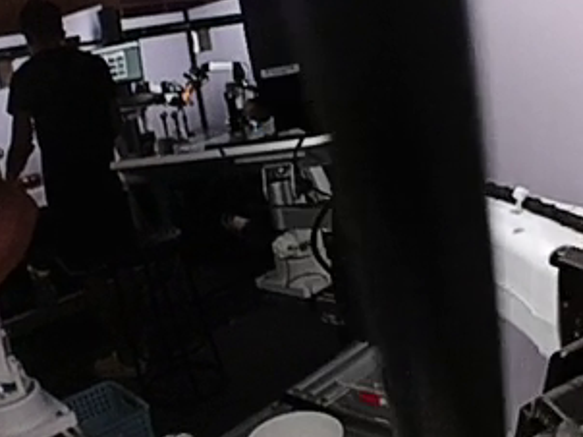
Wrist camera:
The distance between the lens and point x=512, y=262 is 28.5 cm.
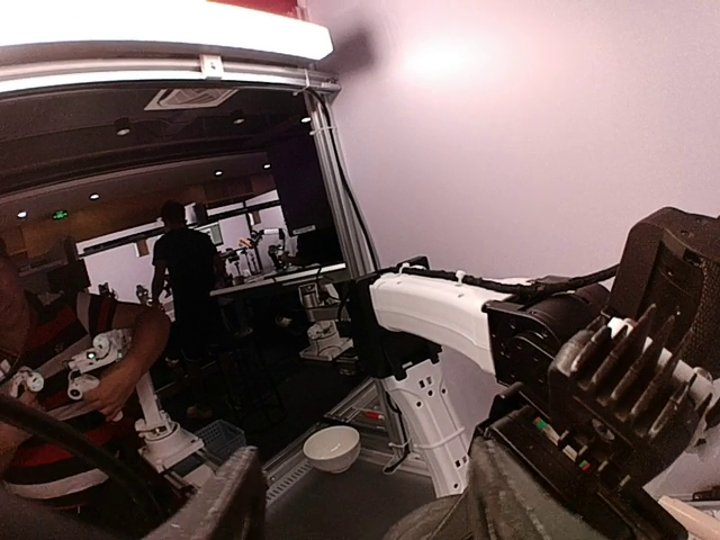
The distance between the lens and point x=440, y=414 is 40.6 cm.
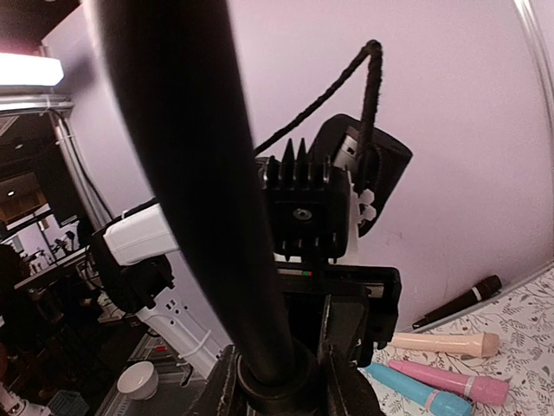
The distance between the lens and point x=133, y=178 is 56.0 cm.
